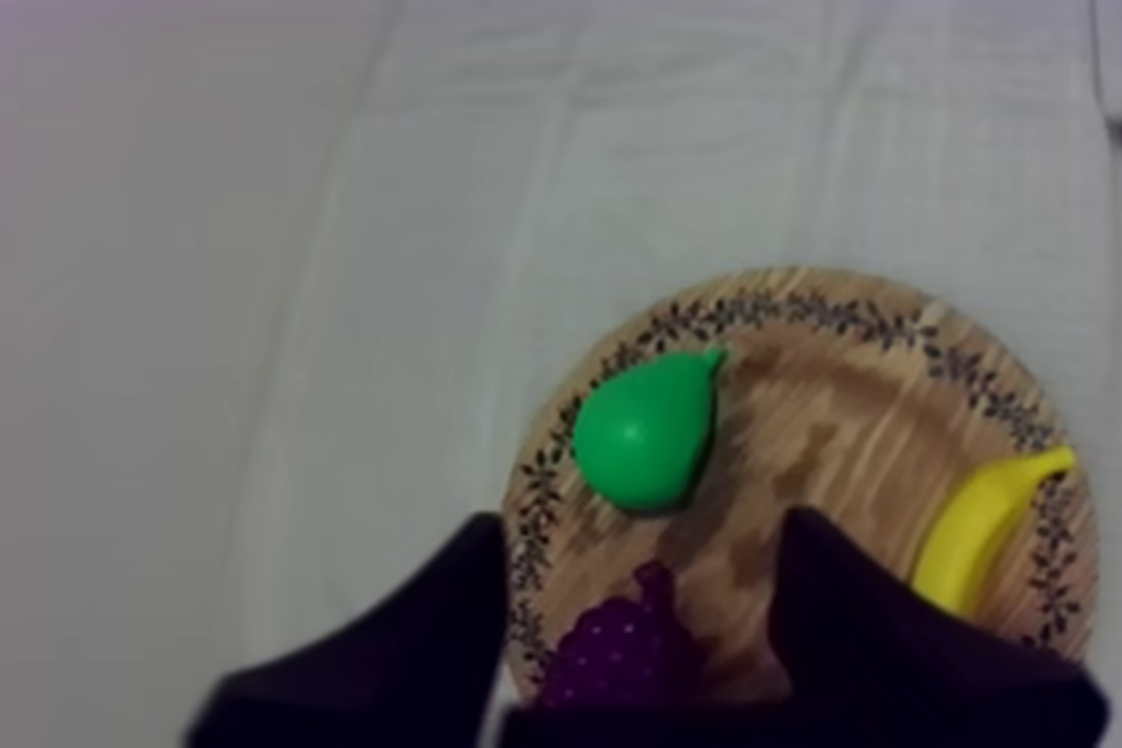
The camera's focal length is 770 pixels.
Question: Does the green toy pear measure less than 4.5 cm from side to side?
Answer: No

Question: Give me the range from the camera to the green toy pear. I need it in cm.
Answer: In this image, the depth of the green toy pear is roughly 36.9 cm.

